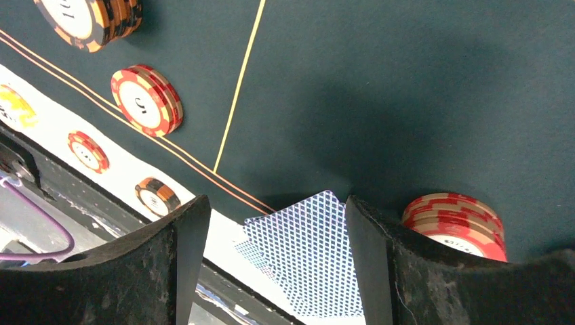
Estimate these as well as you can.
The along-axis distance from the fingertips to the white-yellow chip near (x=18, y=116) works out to 107 mm.
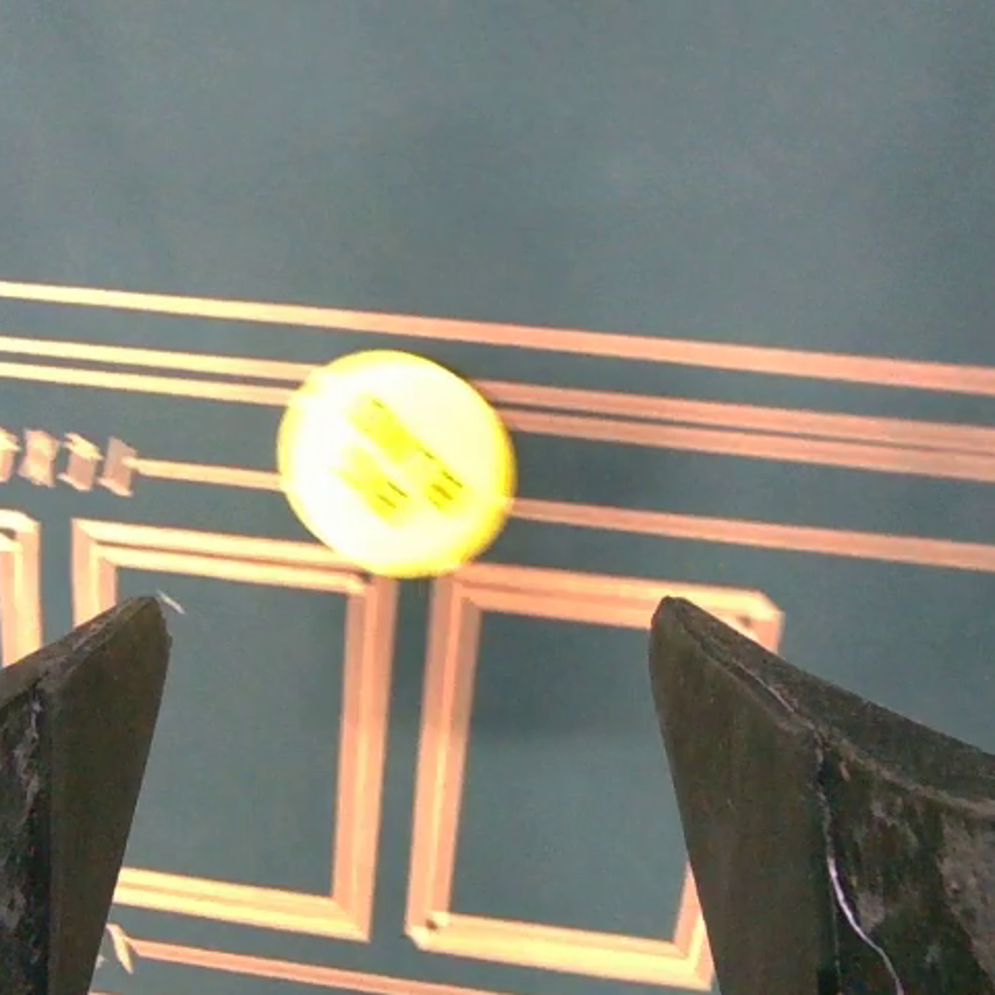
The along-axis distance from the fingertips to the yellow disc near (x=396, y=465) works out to 59 mm.
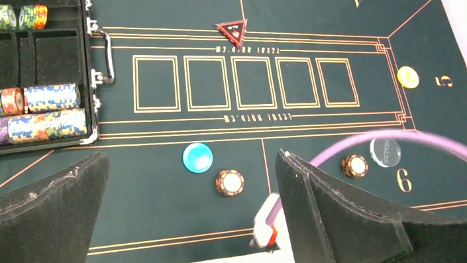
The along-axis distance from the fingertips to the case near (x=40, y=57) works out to 305 mm.
